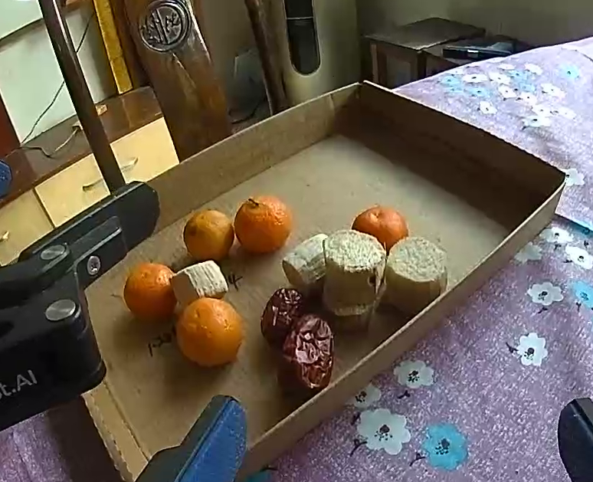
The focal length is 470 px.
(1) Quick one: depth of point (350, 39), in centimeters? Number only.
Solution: 192.3
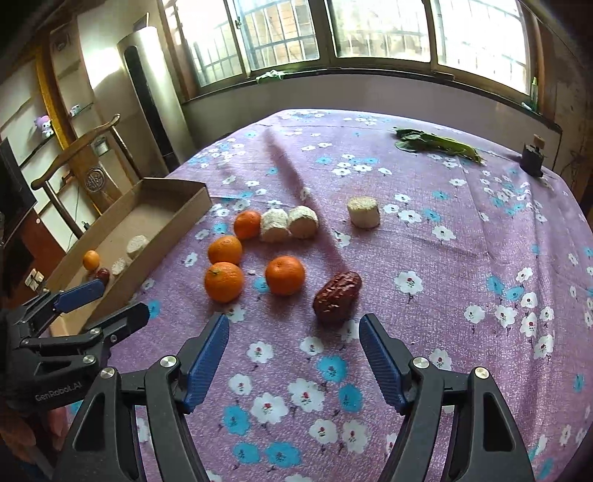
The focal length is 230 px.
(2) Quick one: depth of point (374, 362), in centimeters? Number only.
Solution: 8.7
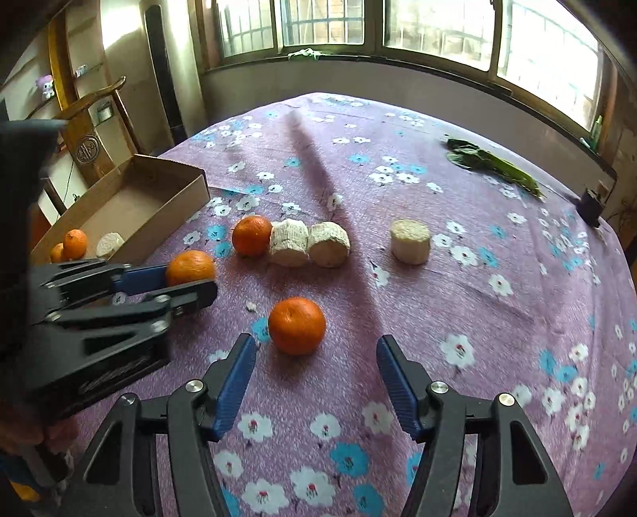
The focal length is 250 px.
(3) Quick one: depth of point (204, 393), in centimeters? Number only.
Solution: 6.9
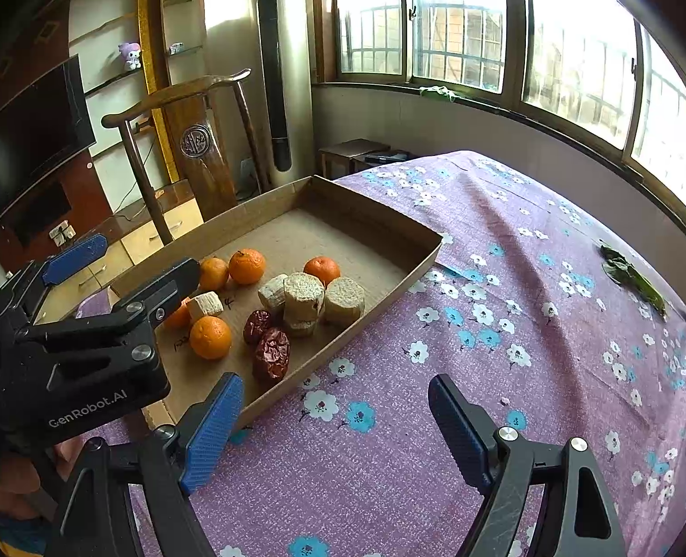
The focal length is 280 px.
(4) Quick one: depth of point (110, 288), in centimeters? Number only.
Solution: 21.6
